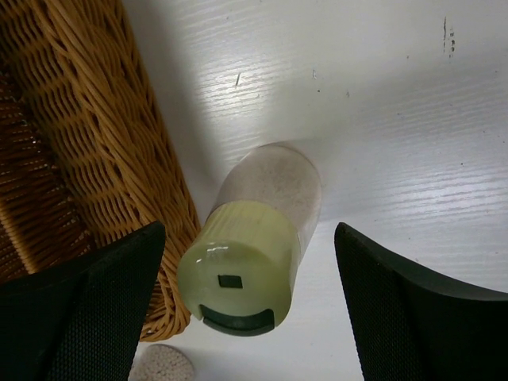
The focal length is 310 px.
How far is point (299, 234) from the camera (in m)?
0.141
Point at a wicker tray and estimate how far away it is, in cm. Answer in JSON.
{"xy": [69, 51], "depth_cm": 14.1}
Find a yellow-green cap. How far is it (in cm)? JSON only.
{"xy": [236, 273], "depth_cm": 11.4}
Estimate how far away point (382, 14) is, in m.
0.164
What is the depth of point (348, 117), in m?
0.187
